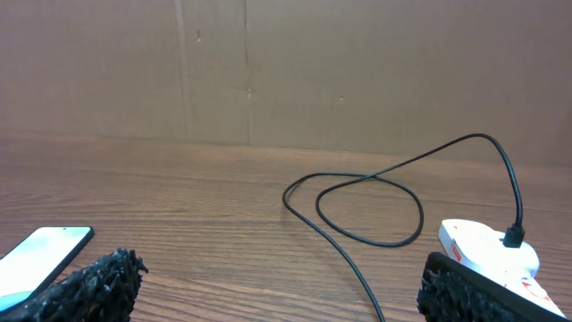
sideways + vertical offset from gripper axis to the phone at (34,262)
Left: 28.4cm; down: 17.0cm
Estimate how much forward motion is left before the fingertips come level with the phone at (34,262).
17.4cm
